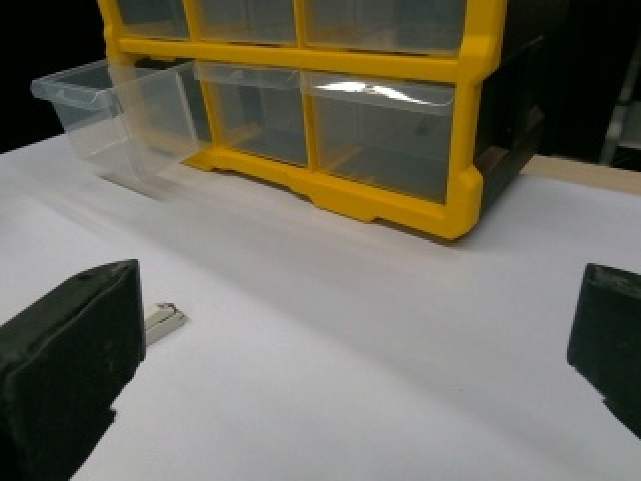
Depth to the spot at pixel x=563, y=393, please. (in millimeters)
I'd estimate 197 millimeters.

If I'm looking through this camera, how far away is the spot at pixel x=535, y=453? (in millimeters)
I'd estimate 176 millimeters.

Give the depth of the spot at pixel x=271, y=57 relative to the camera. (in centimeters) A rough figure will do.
It's roughly 32 centimeters from the lens.

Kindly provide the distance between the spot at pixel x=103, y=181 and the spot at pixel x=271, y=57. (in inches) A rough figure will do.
It comes to 9 inches.

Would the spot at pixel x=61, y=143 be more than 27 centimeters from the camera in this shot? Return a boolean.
True

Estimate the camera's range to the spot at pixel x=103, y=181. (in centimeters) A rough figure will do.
It's roughly 43 centimeters from the lens.

